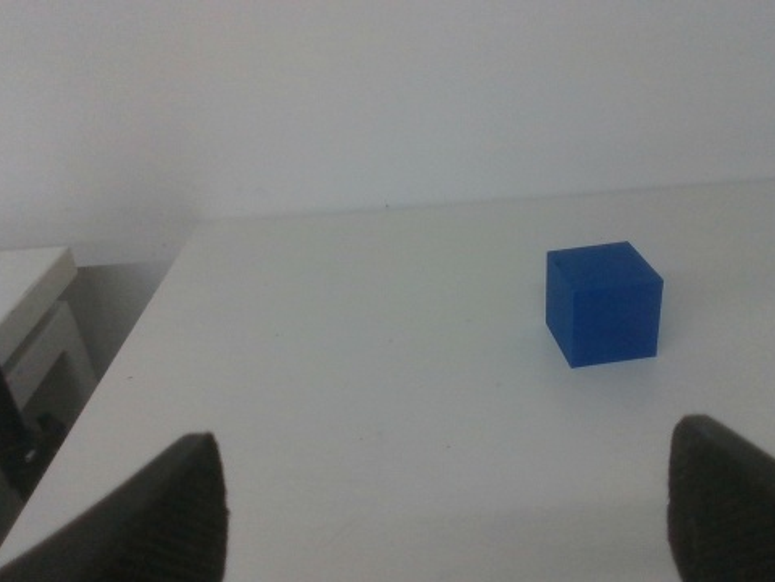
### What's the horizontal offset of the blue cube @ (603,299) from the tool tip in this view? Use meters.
Right: 0.090 meters

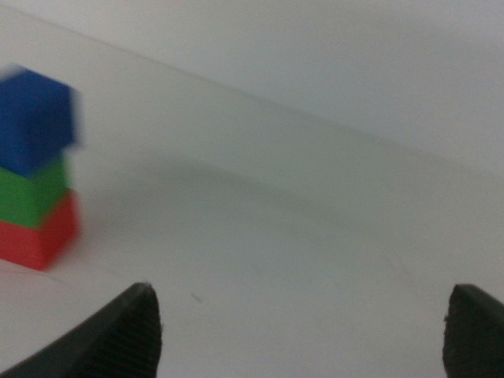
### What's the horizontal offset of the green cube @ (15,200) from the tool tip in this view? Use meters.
Left: 0.194 meters

